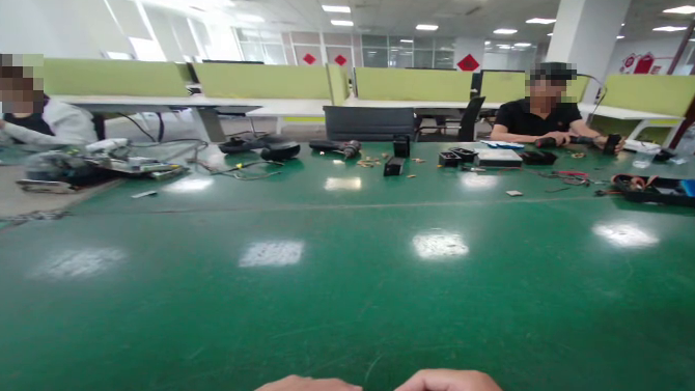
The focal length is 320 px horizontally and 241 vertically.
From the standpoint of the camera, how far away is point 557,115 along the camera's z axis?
152.8 centimetres

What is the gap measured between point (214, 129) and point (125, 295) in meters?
4.45

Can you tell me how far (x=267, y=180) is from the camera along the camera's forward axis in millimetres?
1035

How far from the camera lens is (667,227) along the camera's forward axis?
0.55 metres

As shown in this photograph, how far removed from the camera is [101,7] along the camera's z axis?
846.5 cm

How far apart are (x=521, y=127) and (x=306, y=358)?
173.0cm

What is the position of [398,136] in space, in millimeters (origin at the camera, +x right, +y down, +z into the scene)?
(190, -274, 1176)

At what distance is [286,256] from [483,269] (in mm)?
335

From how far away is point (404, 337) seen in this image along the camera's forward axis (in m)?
0.36

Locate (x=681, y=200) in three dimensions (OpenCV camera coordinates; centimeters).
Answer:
(85.7, 0.8, 65.7)

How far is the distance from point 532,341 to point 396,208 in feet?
1.61

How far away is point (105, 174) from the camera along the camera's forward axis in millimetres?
1095

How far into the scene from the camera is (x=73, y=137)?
201.5 cm

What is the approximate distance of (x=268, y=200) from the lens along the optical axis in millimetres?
872

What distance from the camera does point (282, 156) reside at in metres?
1.21

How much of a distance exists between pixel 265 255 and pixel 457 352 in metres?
0.38

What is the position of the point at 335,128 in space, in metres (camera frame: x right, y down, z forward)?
(-0.038, -0.420, 1.697)

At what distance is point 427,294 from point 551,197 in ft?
1.86
